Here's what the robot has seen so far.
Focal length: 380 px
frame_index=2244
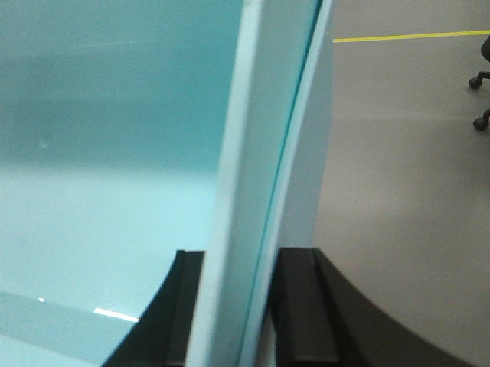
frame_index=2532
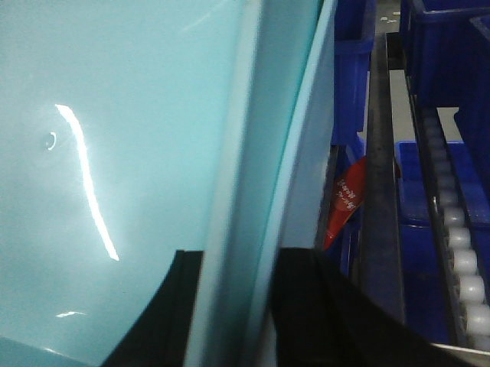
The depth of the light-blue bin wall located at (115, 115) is 20.5 cm.
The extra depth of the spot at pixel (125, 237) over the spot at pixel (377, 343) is 12.7 cm.
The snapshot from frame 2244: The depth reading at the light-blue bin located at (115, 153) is 22.6 cm.
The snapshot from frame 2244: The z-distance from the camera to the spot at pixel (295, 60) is 11.6 cm.
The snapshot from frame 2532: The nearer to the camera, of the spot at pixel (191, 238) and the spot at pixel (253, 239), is the spot at pixel (253, 239).
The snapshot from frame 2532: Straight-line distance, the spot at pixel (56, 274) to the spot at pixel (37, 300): 2.1 cm.
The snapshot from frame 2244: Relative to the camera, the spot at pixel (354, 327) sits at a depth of 7.5 cm.
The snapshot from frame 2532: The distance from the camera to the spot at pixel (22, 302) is 22.2 cm.
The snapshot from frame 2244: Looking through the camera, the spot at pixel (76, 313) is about 21.9 cm away.
